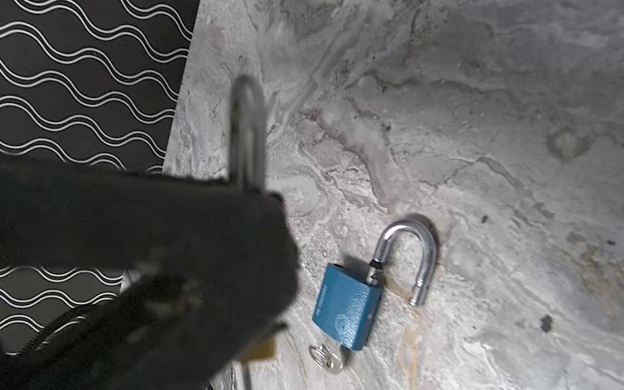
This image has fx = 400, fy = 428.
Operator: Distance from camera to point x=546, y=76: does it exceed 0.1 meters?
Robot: Yep
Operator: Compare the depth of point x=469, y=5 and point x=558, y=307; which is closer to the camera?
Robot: It's point x=558, y=307.
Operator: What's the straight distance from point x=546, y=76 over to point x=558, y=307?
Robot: Around 0.085 meters.
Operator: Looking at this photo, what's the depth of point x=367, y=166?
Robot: That's 0.245 meters.
